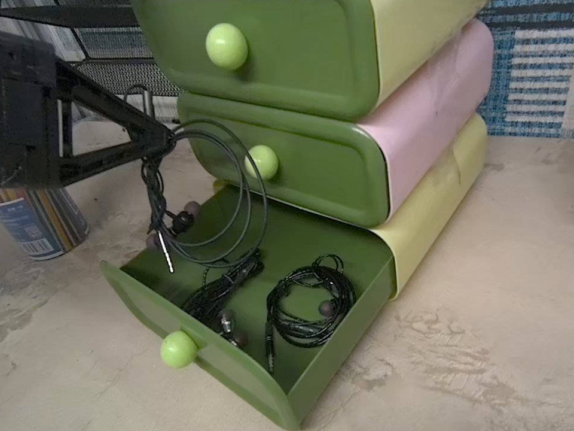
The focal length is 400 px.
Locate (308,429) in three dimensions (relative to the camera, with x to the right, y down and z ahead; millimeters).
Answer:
(15, 134, 263)

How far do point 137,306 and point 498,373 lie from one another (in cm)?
28.2

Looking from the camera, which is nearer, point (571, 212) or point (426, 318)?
point (426, 318)

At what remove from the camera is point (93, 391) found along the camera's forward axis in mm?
335

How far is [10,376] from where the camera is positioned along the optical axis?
37.2 cm

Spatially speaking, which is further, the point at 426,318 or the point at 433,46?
the point at 426,318

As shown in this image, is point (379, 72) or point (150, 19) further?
point (150, 19)

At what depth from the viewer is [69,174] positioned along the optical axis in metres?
0.248

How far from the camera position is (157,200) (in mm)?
313

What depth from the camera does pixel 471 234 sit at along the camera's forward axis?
1.194ft

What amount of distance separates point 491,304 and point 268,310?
18.3cm

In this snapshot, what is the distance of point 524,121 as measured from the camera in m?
0.499

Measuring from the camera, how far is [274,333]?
328 mm

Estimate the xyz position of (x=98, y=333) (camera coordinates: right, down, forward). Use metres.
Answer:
(-0.164, 0.100, 0.386)

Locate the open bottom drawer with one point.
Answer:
(232, 379)

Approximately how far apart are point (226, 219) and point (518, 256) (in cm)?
28.3

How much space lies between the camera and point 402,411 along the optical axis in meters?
0.254

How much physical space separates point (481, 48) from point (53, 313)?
45.0 cm
